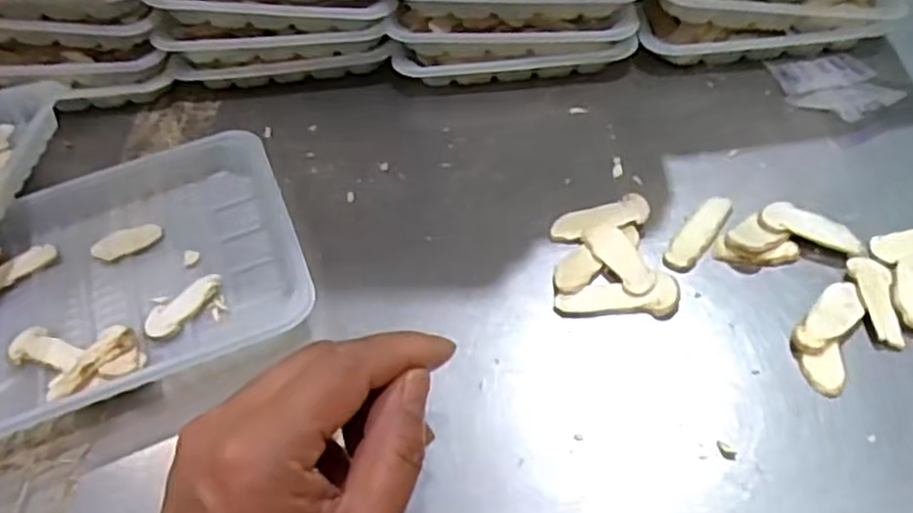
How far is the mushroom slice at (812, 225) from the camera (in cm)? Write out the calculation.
Endpoints: (760, 211), (864, 247)
Real span ≈ 5.8 cm
Apparent span = √((864 − 760)² + (247 − 211)²) = 110 px
Focal length ≈ 760 px
Depth = focal length × real span / apparent span = 760 × 5.8 / 110 = 40.1 cm
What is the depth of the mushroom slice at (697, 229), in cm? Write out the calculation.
Endpoints: (726, 197), (670, 268)
Real span ≈ 4.9 cm
Apparent span = √((726 − 670)² + (268 − 197)²) = 90 px
Depth = focal length × real span / apparent span = 760 × 4.9 / 90 = 41.4 cm
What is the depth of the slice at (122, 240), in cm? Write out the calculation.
Endpoints: (91, 254), (162, 228)
Real span ≈ 4.4 cm
Apparent span = √((162 − 91)² + (254 − 228)²) = 76 px
Depth = focal length × real span / apparent span = 760 × 4.4 / 76 = 44.0 cm
